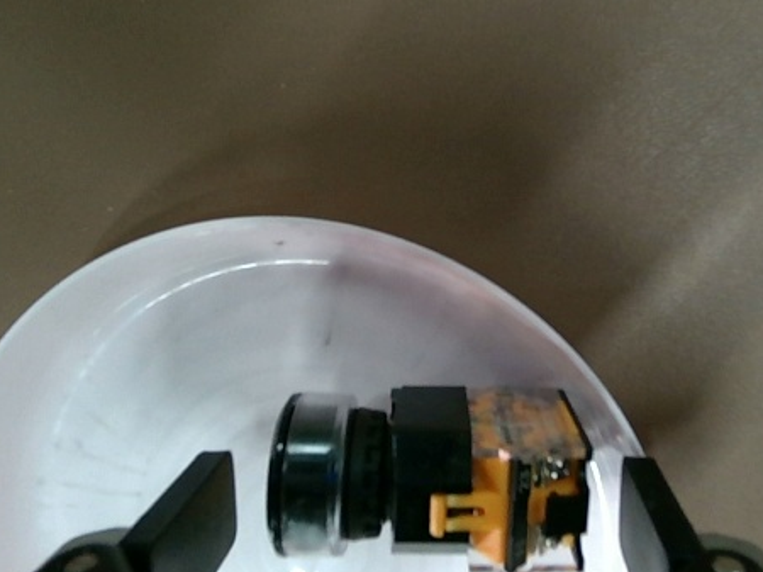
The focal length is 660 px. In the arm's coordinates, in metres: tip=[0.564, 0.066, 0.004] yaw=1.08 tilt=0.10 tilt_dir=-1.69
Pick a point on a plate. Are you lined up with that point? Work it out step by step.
Plate: pixel (165, 353)
Going straight down, the gripper lands at: (433, 472)
Offset right in the picture ≈ -0.071 m
Offset up in the picture ≈ 0.028 m
Picture right, in the arm's axes = (cos(yaw), sin(yaw)) = (cos(1.08), sin(1.08)) = (0.471, 0.882)
Picture up, in the arm's axes = (-sin(yaw), cos(yaw)) = (-0.882, 0.471)
Move = offset right × picture right + offset up × picture up = -0.071 × (0.471, 0.882) + 0.028 × (-0.882, 0.471) = (-0.058, -0.049) m
New position = tip + move = (0.564, 0.066) + (-0.058, -0.049) = (0.506, 0.017) m
Distance to move = √((-0.058)² + (-0.049)²) = 0.076 m
Lined up (within 0.02 m)? 0.076 ≥ 0.02, so no
